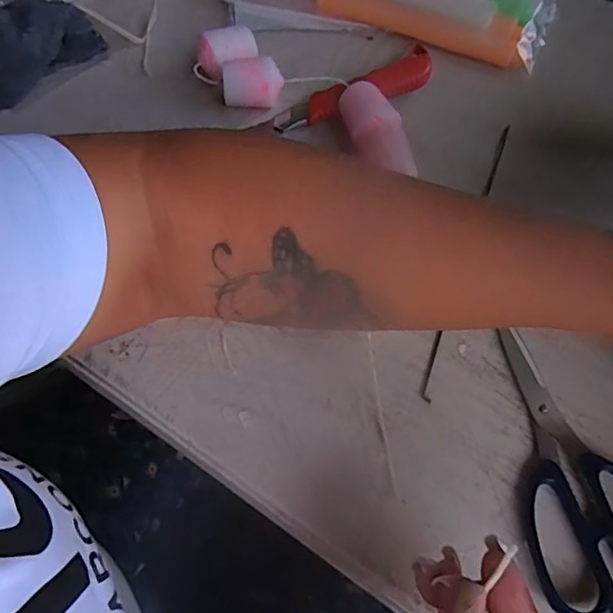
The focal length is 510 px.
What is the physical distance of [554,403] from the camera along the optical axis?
0.309 metres

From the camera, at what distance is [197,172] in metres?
0.205

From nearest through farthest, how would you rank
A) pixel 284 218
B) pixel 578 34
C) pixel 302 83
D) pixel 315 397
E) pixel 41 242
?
pixel 41 242 → pixel 284 218 → pixel 315 397 → pixel 302 83 → pixel 578 34

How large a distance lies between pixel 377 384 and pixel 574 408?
4.75 inches

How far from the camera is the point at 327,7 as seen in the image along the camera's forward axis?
47.3cm

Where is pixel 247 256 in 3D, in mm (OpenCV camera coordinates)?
(-24, -20, 210)

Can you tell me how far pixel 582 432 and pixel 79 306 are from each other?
28.5cm

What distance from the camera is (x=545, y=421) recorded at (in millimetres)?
302

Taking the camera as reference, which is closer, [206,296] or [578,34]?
[206,296]

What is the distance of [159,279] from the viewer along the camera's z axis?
0.715 ft

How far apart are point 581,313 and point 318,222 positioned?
0.114 m

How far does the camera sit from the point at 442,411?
306mm

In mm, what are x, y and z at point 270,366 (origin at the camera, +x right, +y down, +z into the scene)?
(-22, 37, 317)

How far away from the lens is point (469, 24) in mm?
446

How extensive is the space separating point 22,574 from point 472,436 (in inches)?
9.10

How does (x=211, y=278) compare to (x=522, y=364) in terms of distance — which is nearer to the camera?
(x=211, y=278)

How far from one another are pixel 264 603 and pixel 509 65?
1.640 feet

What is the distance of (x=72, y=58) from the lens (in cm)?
43.9

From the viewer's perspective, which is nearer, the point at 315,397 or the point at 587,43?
the point at 315,397

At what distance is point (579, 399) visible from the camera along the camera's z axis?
316 millimetres

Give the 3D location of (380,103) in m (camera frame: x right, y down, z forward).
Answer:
(0.054, -0.148, 0.374)

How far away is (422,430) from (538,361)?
0.090m

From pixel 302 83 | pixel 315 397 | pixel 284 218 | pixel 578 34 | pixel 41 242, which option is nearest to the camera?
pixel 41 242
